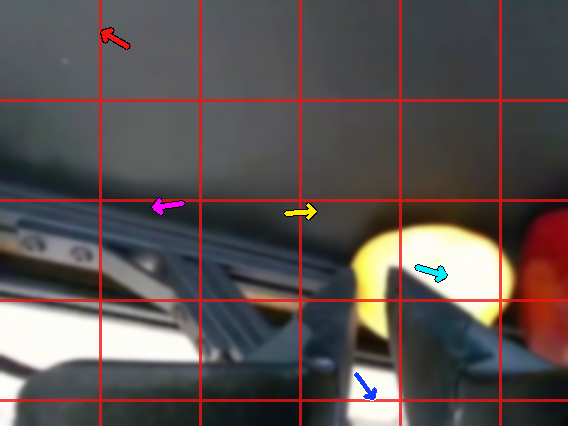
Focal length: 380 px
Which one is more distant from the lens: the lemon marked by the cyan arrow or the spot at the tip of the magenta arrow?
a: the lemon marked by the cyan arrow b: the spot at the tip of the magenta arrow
b
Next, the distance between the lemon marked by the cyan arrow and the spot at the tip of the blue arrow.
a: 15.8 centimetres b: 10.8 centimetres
a
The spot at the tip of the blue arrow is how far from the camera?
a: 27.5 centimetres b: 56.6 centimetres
a
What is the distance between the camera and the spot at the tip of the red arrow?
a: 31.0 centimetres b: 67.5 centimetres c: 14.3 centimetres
c
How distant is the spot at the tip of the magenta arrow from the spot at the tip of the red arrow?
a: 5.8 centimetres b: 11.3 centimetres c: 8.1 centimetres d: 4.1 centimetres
c
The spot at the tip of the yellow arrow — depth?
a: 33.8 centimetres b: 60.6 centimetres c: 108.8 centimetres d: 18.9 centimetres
d
